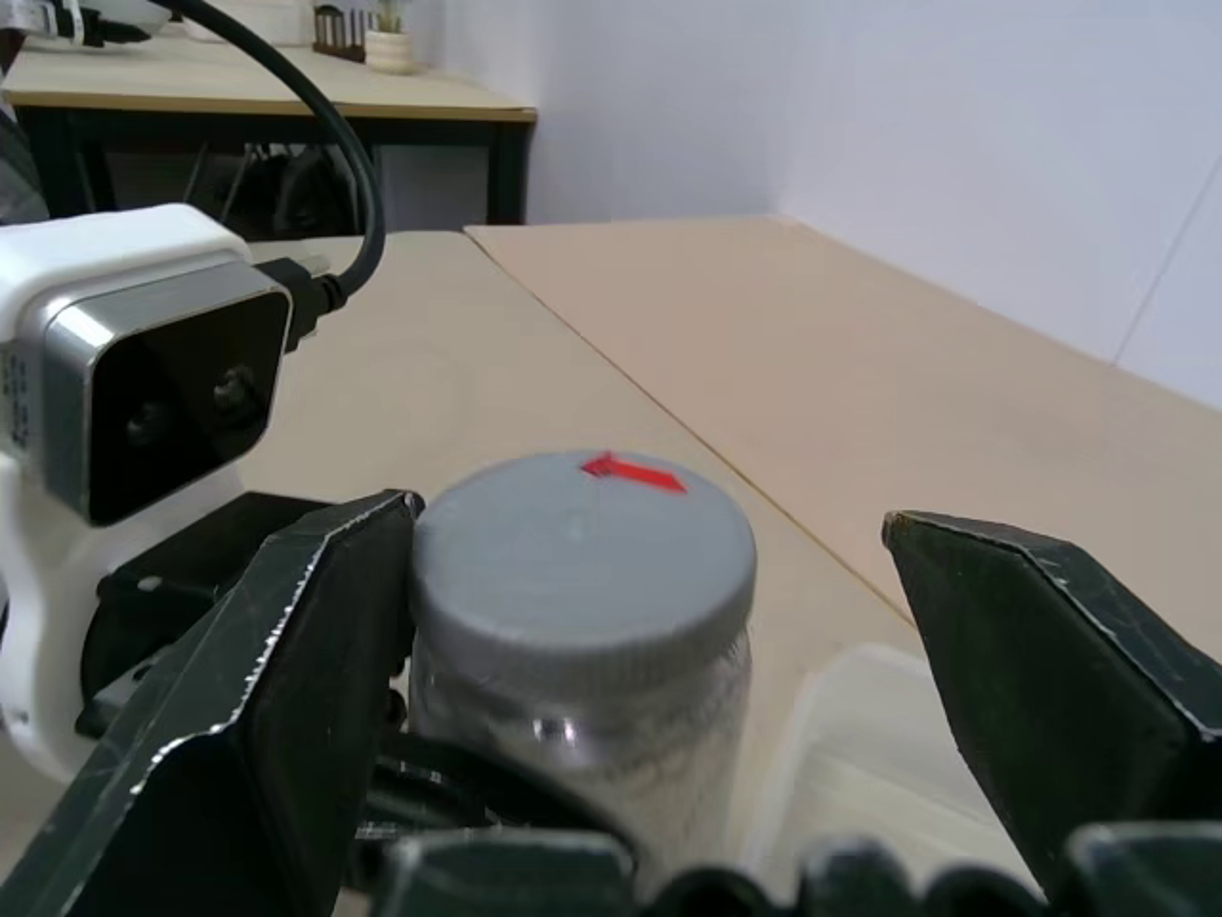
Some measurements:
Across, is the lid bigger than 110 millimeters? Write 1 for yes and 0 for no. 0
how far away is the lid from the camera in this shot approx. 93 millimeters
